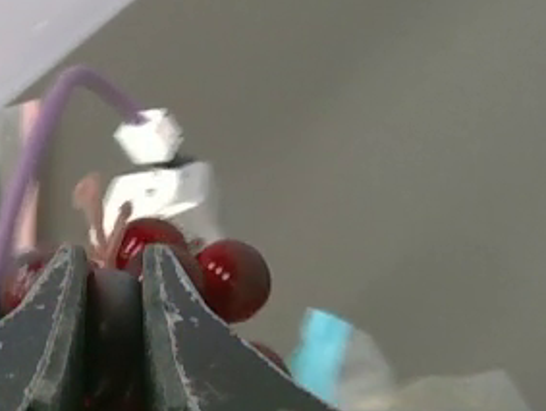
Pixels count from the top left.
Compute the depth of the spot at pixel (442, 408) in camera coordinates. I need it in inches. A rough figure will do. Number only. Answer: 20
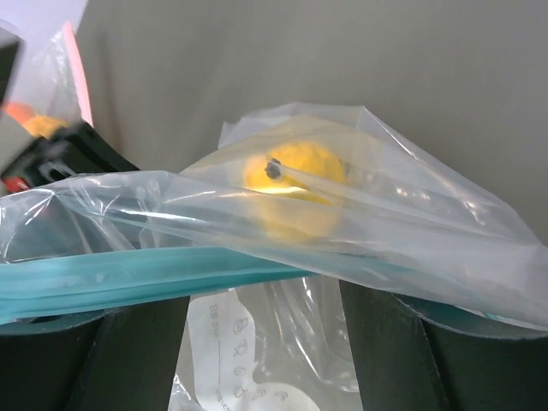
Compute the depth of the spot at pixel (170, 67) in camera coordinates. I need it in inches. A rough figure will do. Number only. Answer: 13
